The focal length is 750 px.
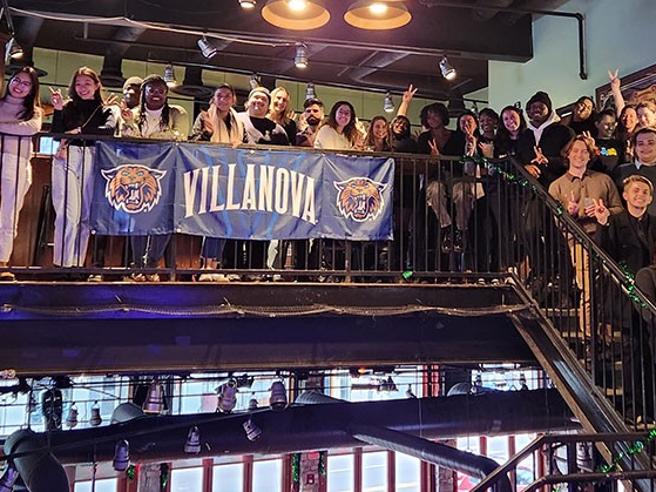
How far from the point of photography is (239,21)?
28.3 feet

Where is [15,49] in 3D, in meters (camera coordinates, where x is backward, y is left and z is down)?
(-8.74, 3.60, -2.26)

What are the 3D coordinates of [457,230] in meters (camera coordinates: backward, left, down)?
(-5.87, -1.02, -0.12)

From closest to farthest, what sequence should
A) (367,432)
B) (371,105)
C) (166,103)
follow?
(166,103) → (367,432) → (371,105)

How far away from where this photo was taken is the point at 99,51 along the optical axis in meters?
11.5

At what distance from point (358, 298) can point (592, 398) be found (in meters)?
1.64

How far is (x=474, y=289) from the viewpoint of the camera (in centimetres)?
533

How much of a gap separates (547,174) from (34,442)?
20.6 ft

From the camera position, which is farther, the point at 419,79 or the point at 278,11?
the point at 419,79

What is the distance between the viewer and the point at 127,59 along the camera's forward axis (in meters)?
11.9

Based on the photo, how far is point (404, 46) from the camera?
30.0ft

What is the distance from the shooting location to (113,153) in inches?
198

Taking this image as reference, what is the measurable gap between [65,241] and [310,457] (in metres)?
11.8

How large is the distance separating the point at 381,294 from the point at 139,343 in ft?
5.44

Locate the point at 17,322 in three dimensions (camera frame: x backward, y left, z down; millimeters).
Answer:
(-4828, 1982, 486)

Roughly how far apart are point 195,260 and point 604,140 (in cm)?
357

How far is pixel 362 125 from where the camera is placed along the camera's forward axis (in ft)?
23.6

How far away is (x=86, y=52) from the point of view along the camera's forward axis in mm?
11630

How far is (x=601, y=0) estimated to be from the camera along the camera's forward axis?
30.1 feet

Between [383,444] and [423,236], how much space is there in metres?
2.73

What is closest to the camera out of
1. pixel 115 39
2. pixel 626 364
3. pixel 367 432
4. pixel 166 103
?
pixel 626 364

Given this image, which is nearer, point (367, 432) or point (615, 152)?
point (615, 152)

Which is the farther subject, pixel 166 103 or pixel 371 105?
pixel 371 105
